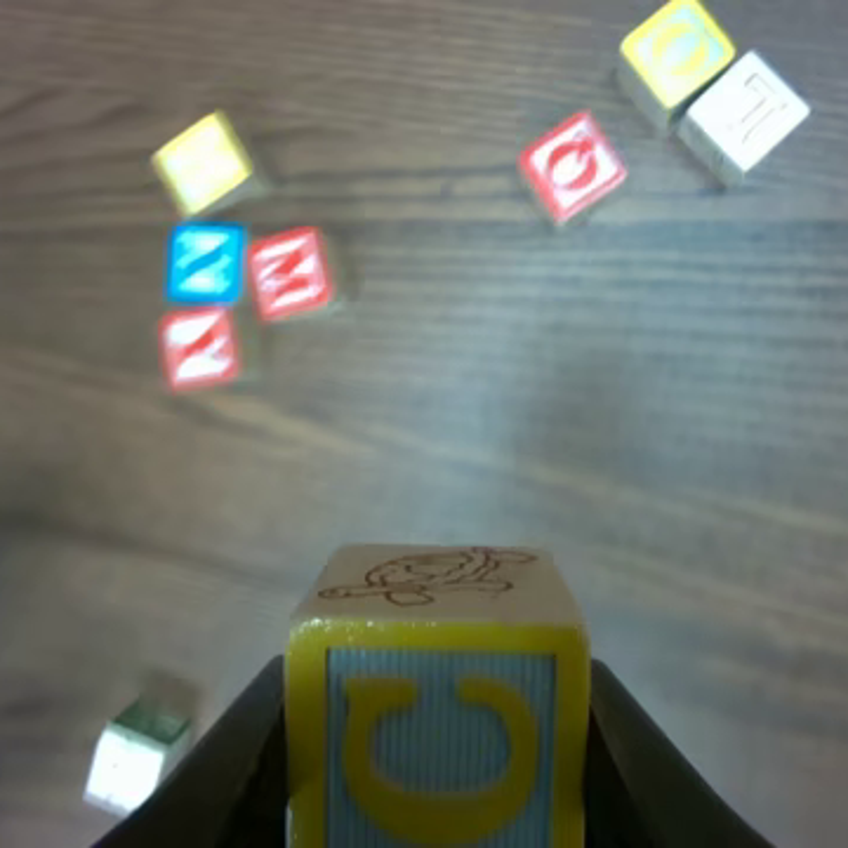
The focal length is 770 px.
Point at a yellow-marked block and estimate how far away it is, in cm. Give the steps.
Location: (201, 163)
Edge pixels: (184, 132), (226, 203)
Size in the image = sqrt((226 - 184)**2 + (203 - 132)**2) = 82 px
Physical size ~ 3.5 cm
Depth = focal length * physical size / size in the image = 770 * 3.5 / 82 = 32.9 cm
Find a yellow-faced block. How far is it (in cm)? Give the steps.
Location: (436, 660)
Edge pixels: (286, 696), (587, 696)
Size in the image = 587 - 286 = 301 px
Physical size ~ 3.0 cm
Depth = focal length * physical size / size in the image = 770 * 3.0 / 301 = 7.7 cm
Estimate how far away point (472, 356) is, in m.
0.323
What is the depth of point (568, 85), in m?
0.308
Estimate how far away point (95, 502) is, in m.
0.361
